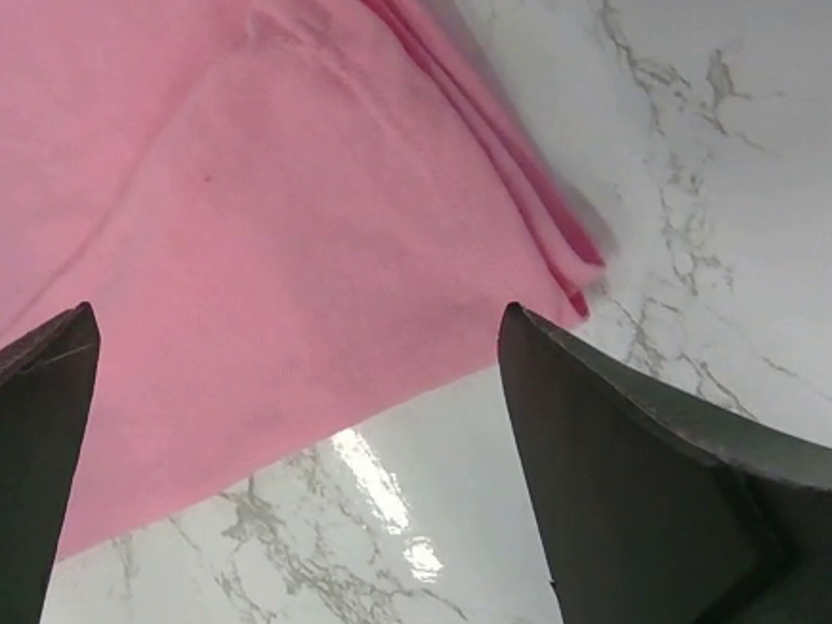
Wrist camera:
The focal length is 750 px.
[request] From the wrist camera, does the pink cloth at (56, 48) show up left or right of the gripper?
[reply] Left.
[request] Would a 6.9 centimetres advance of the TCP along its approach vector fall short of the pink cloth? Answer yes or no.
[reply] Yes.
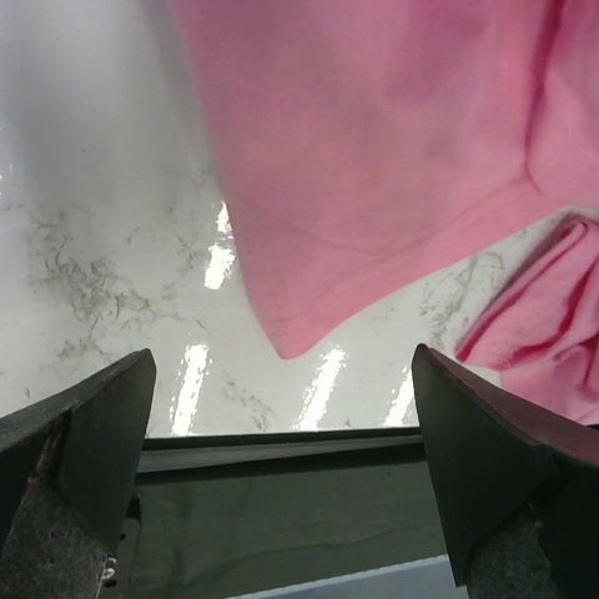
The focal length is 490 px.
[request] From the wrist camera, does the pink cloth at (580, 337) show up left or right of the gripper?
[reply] Right.
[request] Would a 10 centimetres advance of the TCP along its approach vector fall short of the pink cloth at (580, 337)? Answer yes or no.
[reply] No.
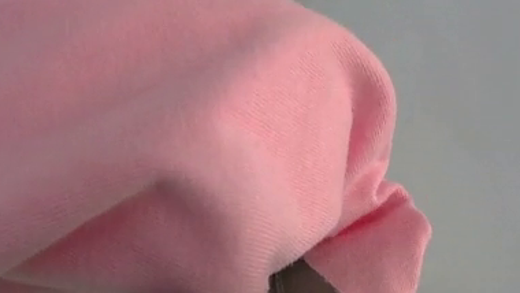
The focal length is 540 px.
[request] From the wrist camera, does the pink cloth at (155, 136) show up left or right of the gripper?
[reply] Left.
